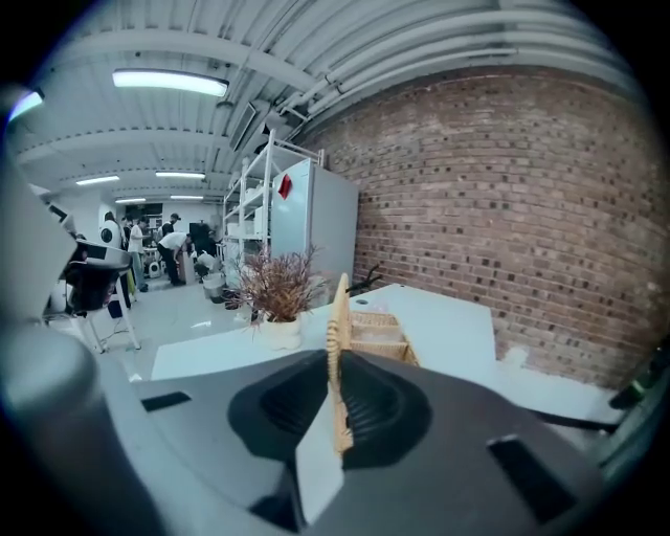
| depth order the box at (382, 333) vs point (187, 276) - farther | point (187, 276) |
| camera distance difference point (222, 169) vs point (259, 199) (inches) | 70.2 |
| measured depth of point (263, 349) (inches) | 14.1 |
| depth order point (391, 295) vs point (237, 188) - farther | point (237, 188) |
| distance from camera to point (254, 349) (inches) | 13.9 |
